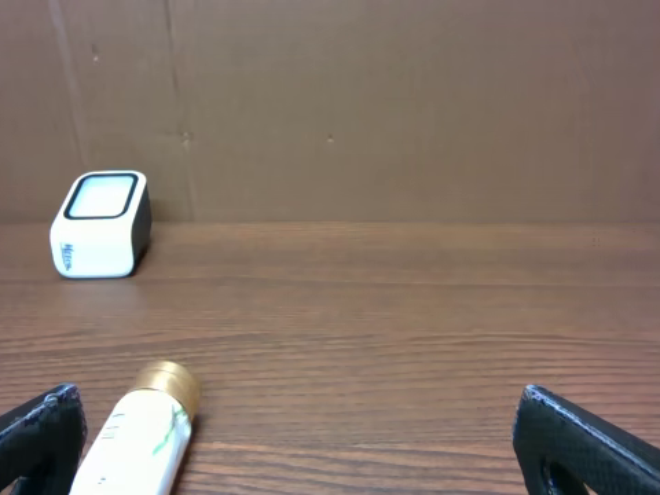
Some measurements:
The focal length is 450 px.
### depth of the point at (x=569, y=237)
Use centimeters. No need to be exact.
The point at (x=569, y=237) sits about 61 cm away.

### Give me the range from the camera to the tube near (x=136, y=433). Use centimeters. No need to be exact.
I'd estimate 25 cm.

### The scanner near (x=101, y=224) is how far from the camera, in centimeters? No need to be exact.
Somewhere near 47 cm.

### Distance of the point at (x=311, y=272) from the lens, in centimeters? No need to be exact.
It's roughly 51 cm from the lens.

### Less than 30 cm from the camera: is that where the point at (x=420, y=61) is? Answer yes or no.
no

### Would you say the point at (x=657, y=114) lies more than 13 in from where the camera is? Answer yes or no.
yes

